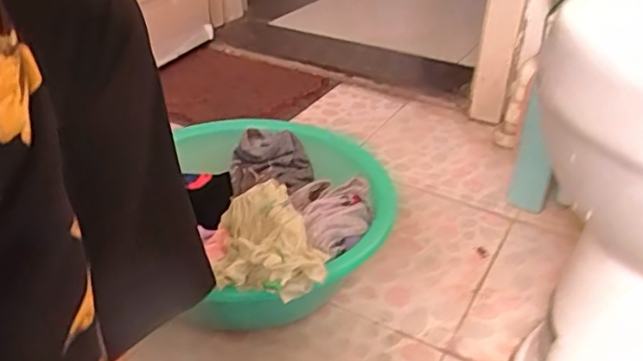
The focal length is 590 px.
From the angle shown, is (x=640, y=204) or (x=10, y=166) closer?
(x=10, y=166)

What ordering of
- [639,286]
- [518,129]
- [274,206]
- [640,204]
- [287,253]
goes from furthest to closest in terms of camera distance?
[518,129] > [274,206] > [287,253] > [639,286] > [640,204]

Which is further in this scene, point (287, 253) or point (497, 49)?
point (497, 49)

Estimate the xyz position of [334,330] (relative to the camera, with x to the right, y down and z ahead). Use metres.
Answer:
(0.016, 0.183, 0.716)

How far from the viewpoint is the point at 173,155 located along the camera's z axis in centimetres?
44.2

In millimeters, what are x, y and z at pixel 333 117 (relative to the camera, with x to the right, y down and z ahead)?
(23, -125, 1172)

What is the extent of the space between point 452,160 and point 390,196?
33.9 centimetres

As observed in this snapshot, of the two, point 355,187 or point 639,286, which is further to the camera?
point 355,187

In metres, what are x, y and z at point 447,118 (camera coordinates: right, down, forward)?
(0.250, -0.123, 1.169)

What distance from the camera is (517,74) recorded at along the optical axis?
104.9 centimetres

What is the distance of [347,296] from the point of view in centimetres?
75.1

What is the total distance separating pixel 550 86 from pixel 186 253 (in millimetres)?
308

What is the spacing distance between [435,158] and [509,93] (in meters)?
0.19

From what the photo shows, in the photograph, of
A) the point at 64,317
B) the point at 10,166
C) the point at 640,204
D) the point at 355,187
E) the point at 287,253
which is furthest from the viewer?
the point at 355,187

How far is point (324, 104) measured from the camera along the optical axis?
120.7 cm

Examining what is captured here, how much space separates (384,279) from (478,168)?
1.059 feet

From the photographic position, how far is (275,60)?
140.8 cm

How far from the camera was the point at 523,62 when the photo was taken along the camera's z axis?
3.389 feet

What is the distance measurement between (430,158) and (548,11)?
0.31 metres

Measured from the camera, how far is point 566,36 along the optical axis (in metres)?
0.42

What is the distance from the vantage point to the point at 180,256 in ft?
1.48

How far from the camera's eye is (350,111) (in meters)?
1.19

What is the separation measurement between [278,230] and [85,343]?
12.71 inches
